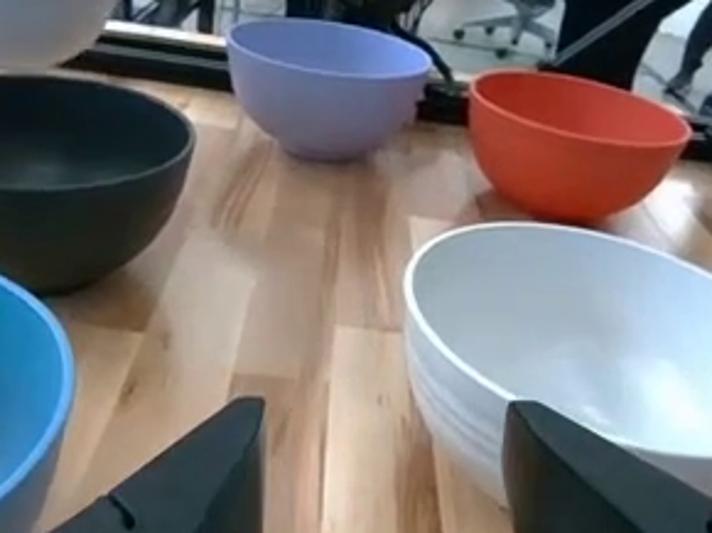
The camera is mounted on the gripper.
Query: Can I get the width of the lavender bowl near [330, 77], in centimeters? A rough figure will do.
Result: 13
Query: Compute the depth of the black bowl near [30, 168] in camera coordinates. Give it in centimeters. A rough figure will do.
Result: 42
Query: I'd like the distance from the camera to the lavender bowl near [330, 77]. Give it in centimeters. A rough figure will do.
Result: 51
